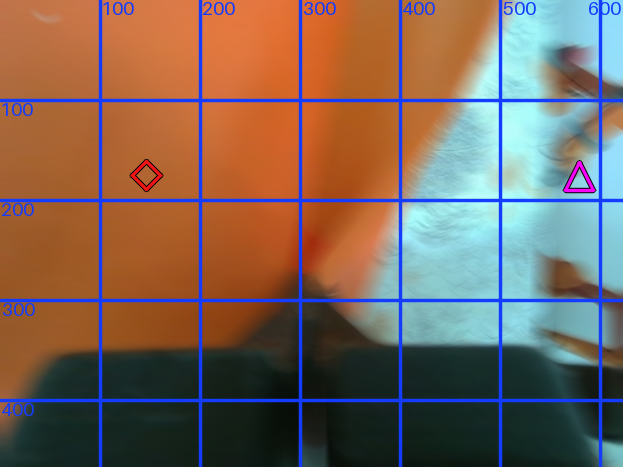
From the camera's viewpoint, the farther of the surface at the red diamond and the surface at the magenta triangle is the surface at the magenta triangle.
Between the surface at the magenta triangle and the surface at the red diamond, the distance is 24 in.
